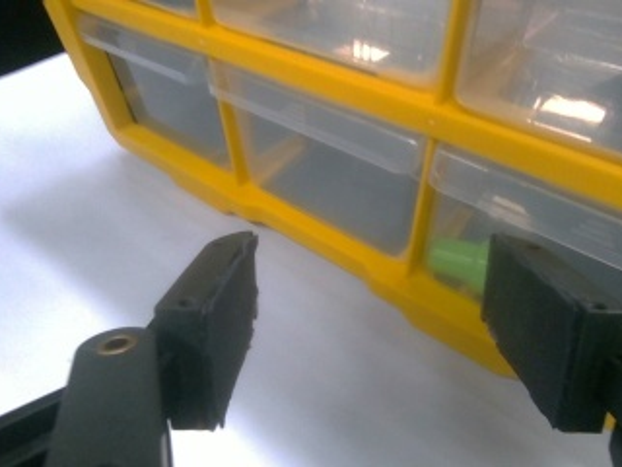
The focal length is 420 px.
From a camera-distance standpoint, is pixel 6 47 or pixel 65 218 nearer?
pixel 65 218

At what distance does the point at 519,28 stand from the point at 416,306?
0.13 meters

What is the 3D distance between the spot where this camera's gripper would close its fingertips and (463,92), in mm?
70

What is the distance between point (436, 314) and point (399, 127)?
0.09m

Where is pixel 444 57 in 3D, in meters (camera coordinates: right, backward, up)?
(0.043, -0.134, 0.057)

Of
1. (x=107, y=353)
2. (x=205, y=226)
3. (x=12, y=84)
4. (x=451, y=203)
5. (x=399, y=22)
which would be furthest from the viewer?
(x=12, y=84)

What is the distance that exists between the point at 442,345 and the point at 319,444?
7.7cm

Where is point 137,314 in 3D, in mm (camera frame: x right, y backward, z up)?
(-94, -234, -44)

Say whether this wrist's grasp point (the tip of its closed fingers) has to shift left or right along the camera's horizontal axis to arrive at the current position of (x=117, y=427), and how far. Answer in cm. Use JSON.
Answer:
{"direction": "left", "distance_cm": 3.7}

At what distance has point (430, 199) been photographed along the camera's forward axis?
17.6cm

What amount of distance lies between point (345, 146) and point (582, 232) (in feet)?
0.30

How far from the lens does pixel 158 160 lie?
0.30m

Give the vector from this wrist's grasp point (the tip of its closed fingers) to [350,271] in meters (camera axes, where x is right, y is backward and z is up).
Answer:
(0.008, -0.122, -0.014)

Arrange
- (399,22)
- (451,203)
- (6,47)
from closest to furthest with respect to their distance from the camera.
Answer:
(399,22)
(451,203)
(6,47)

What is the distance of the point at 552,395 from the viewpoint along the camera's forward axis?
7.5cm

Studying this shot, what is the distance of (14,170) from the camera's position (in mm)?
328

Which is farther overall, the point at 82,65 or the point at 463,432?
the point at 82,65

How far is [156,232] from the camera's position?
0.28 metres

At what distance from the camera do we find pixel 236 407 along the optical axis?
19.6 cm

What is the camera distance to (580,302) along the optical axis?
0.07 m

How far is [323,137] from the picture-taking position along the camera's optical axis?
18.0cm

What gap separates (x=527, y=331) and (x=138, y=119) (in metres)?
0.30

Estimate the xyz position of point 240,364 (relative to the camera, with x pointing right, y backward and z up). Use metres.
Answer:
(-0.014, -0.087, -0.027)

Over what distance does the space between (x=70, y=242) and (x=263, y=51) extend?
181 mm

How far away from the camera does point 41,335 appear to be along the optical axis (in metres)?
0.23

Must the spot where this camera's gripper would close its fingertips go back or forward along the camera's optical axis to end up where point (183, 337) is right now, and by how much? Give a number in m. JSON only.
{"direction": "back", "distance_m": 0.043}

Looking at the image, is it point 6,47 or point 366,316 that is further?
point 6,47
